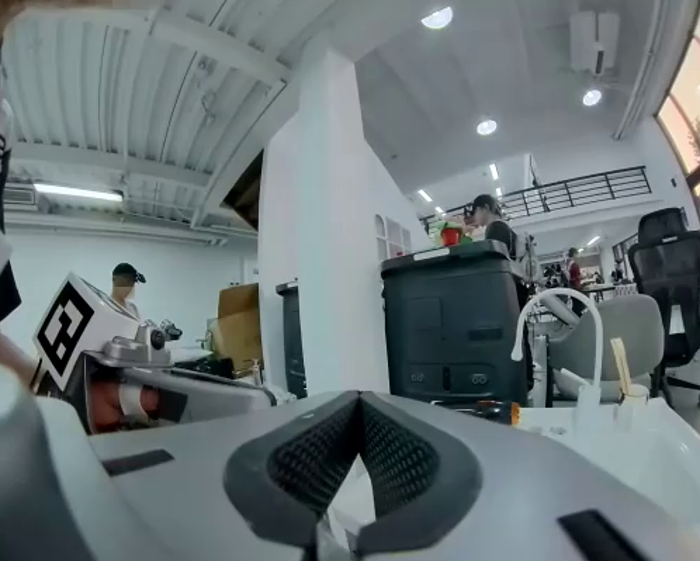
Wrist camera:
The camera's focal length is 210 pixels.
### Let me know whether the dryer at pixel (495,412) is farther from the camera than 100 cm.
No.

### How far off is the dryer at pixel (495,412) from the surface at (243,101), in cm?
264.1 cm.

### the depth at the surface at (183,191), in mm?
2687 mm.

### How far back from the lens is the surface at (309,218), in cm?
79.8 cm.

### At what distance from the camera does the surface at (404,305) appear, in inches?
33.4 in.

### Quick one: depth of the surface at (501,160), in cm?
457.1 cm.

